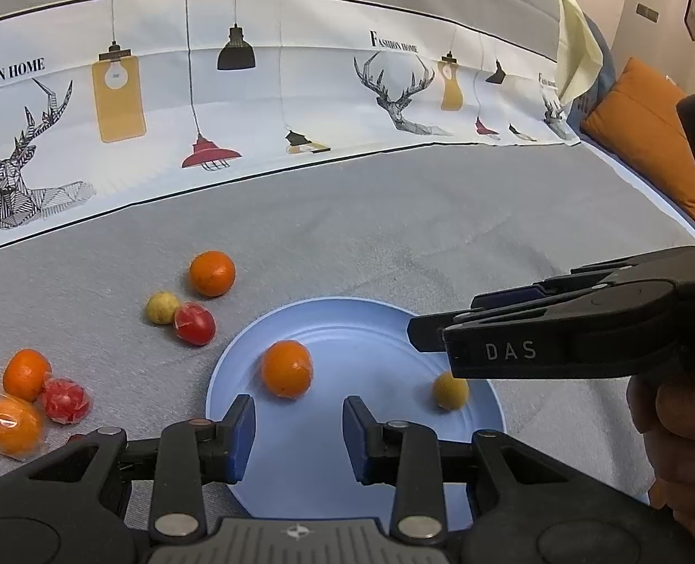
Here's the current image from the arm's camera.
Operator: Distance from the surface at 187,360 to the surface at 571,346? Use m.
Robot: Approximately 0.25 m.
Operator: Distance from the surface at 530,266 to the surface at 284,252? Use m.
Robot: Approximately 0.29 m.
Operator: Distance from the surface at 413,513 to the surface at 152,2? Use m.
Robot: Approximately 0.58 m.
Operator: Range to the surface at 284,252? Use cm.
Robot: Its depth is about 39 cm.
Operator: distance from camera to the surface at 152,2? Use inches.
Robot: I'd say 16 in.
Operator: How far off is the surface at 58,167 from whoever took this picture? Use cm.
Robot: It's 39 cm away.
